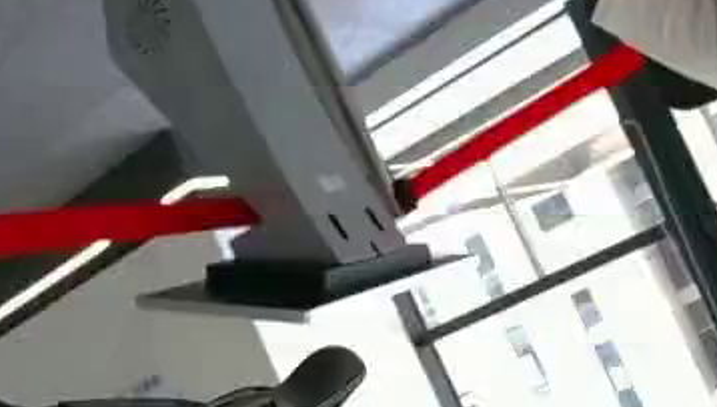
Along the camera's viewing axis, pixel x=689, y=371 is 344 cm out.
The distance from pixel x=63, y=331 to pixel x=655, y=321 is 243 cm.
Straight-line distance, pixel x=689, y=371 to pixel x=471, y=293: 103 cm.
Between pixel x=207, y=1 and pixel x=635, y=203, the lens is nearest to pixel x=207, y=1.
